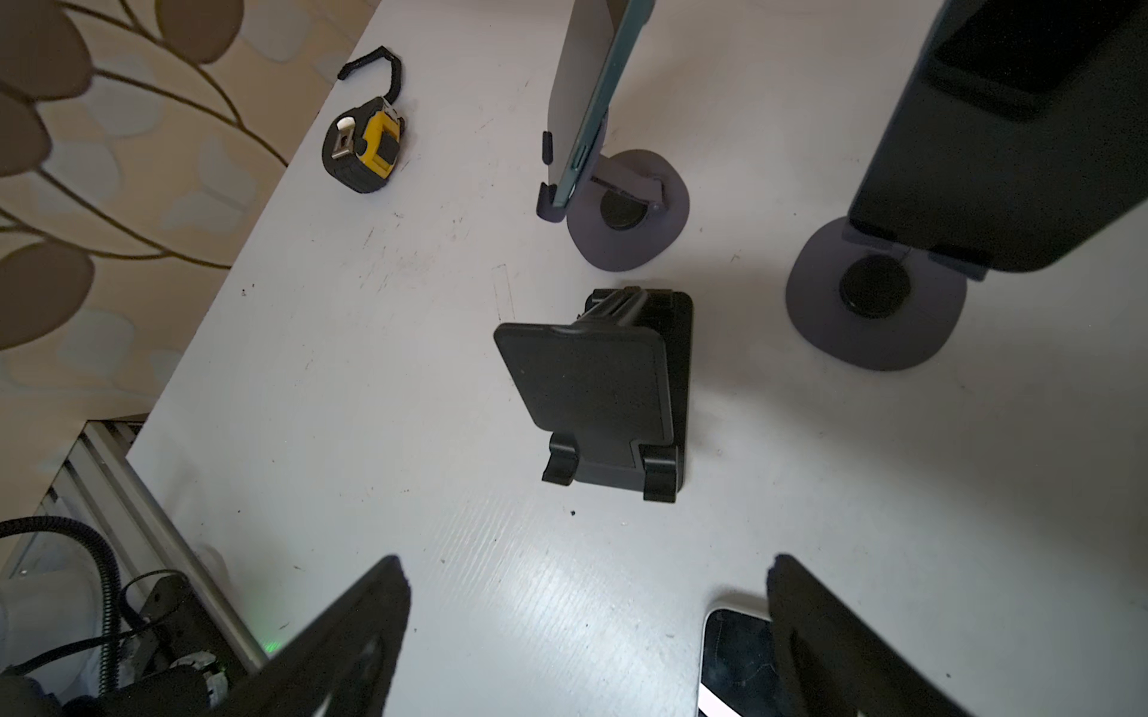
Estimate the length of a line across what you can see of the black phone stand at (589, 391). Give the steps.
True span ≈ 11.4 cm
Endpoints: (584, 481), (595, 290)
Span in the image = sqrt((595 - 584)^2 + (481 - 290)^2) = 191 px
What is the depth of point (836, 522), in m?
0.209
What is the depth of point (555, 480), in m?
0.210
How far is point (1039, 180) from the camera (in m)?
0.127
